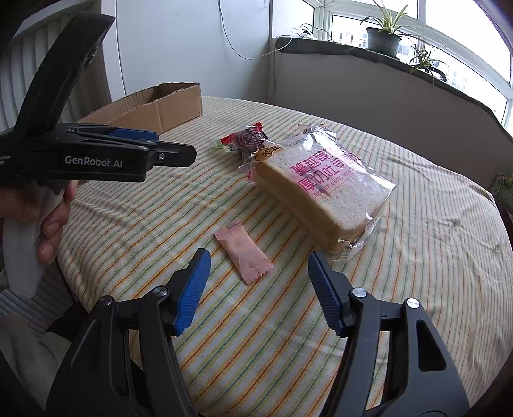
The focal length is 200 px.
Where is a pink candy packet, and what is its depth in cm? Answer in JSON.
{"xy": [244, 255], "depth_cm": 13.1}
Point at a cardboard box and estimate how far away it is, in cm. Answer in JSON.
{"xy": [166, 109], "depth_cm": 26.3}
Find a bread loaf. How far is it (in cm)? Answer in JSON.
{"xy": [323, 186], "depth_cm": 13.9}
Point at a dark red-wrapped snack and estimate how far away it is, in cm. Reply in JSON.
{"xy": [247, 140], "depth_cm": 20.4}
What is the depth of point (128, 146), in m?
0.08
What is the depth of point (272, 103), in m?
0.81
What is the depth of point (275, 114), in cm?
33.7
